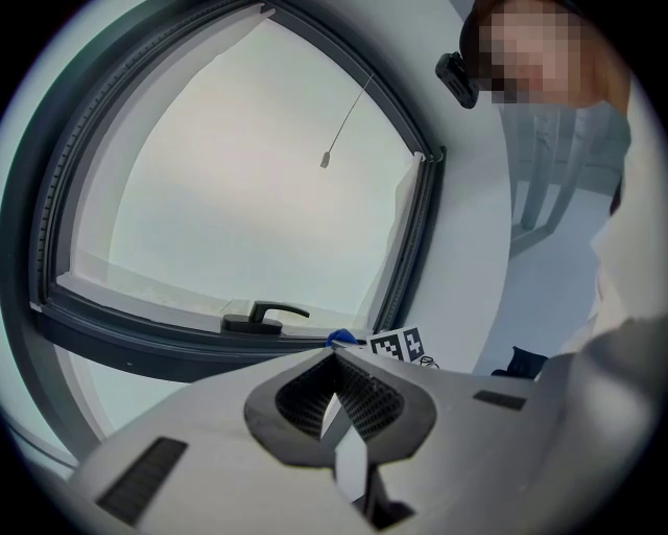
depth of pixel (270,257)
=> It's 299 millimetres away.
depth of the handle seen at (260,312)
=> It's 276 millimetres away.
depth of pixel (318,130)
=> It's 288 millimetres away.
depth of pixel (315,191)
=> It's 323 millimetres away.
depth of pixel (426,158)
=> It's 485 millimetres away.
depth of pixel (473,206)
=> It's 407 millimetres away.
